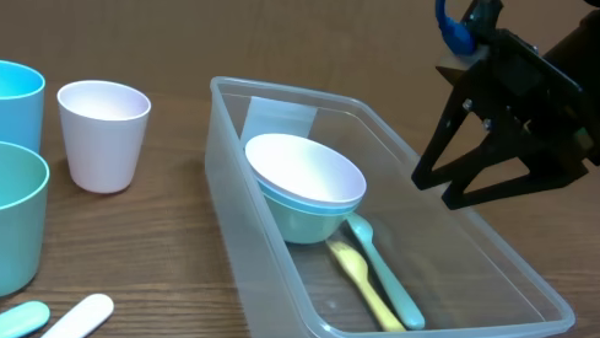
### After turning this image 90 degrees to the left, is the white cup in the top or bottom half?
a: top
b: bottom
b

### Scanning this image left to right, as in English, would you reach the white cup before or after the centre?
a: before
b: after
a

